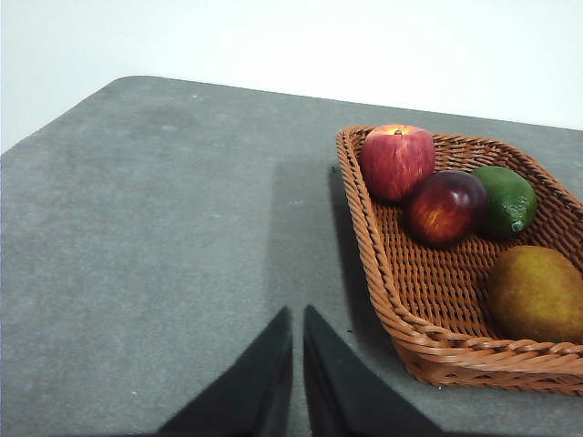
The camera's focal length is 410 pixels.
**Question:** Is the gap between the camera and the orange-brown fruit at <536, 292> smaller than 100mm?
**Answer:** no

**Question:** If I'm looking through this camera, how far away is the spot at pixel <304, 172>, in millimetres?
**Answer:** Close to 463mm.

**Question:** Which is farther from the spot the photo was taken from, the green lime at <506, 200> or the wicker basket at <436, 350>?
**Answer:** The green lime sits farther back.

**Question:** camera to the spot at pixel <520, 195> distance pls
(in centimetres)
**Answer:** It's about 34.4cm away.

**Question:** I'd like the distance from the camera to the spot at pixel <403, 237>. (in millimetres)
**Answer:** About 357mm.

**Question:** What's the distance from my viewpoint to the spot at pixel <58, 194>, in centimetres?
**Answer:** I'd estimate 36.7cm.

